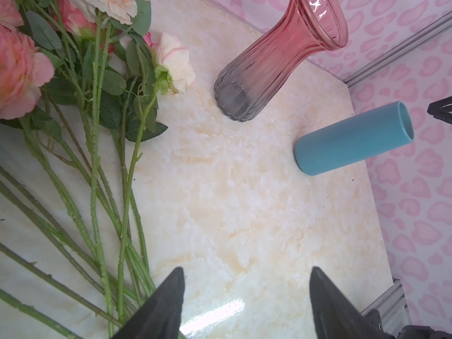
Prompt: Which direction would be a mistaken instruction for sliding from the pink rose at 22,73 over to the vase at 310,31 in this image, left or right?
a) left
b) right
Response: a) left

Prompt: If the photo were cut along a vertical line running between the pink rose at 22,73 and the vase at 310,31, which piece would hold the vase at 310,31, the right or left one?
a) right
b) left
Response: a) right

